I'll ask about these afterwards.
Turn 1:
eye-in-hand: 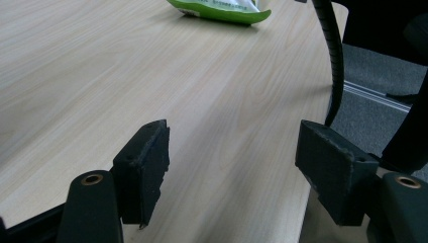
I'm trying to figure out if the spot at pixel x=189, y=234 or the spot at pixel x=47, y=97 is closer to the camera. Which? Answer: the spot at pixel x=189, y=234
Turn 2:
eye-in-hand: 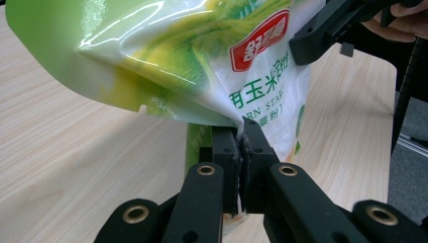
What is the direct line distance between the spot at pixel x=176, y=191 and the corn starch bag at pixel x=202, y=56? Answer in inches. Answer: approximately 5.4 inches
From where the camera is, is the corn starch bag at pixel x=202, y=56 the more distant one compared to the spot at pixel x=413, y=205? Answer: no
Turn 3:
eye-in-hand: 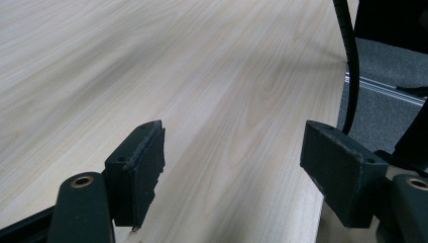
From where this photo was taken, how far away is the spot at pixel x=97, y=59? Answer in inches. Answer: approximately 9.6 inches
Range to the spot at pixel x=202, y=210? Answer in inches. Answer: approximately 5.9 inches
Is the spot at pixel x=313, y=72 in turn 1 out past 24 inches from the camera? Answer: no
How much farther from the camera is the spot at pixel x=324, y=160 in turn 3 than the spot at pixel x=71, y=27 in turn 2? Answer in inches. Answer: 0.8 inches
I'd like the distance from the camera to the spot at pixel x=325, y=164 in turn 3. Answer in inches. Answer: approximately 3.4 inches
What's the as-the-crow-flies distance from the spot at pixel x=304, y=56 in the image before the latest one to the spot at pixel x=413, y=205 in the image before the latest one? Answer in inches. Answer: approximately 47.6 inches
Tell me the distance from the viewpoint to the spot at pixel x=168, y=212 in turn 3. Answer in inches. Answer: approximately 5.8 inches
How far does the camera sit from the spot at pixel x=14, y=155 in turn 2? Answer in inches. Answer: approximately 7.5 inches
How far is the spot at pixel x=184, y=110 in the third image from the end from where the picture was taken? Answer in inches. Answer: approximately 8.3 inches
